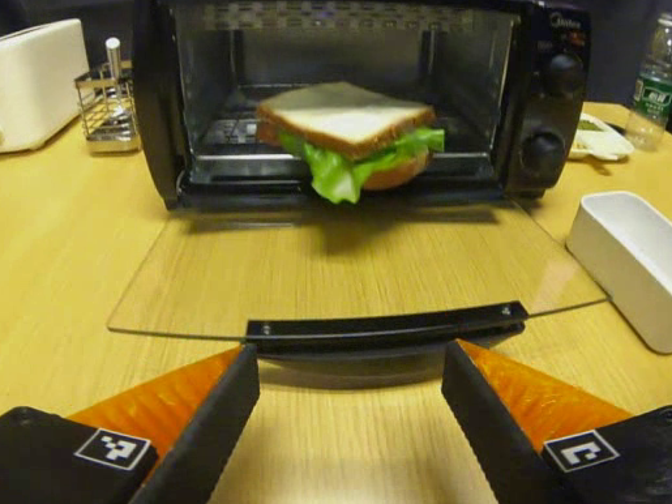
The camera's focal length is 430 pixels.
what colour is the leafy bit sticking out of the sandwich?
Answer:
bright green
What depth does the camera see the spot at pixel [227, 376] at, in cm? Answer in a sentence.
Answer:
In camera coordinates, the spot at pixel [227, 376] has a depth of 12.7 centimetres.
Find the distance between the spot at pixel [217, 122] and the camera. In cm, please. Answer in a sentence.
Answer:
From where the picture was taken, the spot at pixel [217, 122] is about 33.6 centimetres away.
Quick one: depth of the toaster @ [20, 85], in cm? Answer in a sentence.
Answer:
The toaster @ [20, 85] is at a depth of 33.1 centimetres.
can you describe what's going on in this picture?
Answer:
a sandwich with lettuce sits at the front of a small black oven whose glass door is folded down onto a light wooden table. a gripper with orange and black fingers reaches in from the bottom of the view. around the oven there's a white appliance, a small wire rack, a white container and a bottle.
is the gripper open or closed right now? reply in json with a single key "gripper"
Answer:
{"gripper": "open"}
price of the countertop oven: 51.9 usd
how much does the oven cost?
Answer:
51.9 usd
